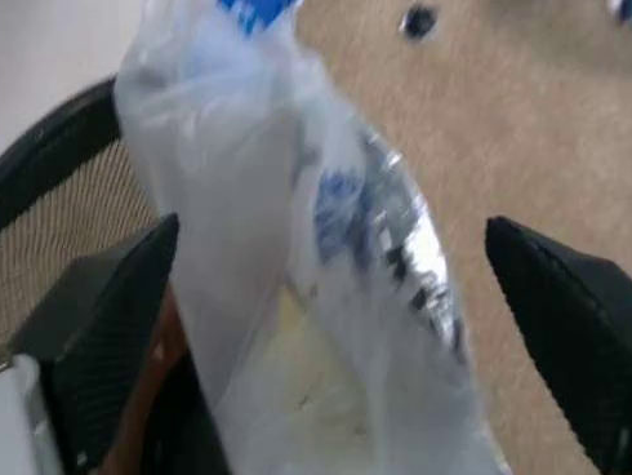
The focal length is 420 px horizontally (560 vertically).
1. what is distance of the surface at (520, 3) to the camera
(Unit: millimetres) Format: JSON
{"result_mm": 631}
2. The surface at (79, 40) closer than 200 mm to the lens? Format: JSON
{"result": false}
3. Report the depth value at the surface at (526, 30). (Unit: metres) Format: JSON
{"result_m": 0.612}
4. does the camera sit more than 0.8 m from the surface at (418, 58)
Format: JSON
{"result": false}
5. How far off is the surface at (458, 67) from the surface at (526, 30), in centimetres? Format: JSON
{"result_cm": 12.1}
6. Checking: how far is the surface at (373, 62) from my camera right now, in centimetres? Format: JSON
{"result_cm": 58.5}
